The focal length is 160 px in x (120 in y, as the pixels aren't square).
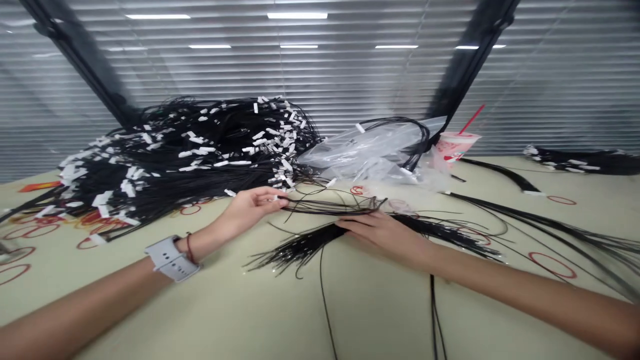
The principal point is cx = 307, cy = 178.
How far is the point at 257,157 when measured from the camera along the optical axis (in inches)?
14.08

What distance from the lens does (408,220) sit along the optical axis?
0.281m

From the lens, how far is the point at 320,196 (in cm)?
36.4

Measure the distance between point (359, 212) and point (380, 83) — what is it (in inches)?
29.77

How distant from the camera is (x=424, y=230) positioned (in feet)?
0.870

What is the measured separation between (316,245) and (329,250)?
21 mm

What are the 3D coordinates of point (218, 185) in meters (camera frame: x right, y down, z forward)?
(-0.195, 0.019, 0.345)

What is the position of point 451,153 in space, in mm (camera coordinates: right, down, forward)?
(413, -98, 451)

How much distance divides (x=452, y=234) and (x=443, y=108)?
51.8cm

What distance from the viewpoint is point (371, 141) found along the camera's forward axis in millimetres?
366

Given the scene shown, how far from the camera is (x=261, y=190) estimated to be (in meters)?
0.248

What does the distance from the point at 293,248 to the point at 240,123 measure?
15.44 inches

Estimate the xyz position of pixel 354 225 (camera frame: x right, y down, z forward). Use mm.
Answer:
(70, 93, 235)

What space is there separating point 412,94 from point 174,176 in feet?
3.014

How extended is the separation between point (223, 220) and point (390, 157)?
38.9cm

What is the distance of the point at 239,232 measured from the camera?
201mm

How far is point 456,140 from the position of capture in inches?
16.76

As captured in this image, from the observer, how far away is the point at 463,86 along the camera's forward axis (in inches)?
17.67
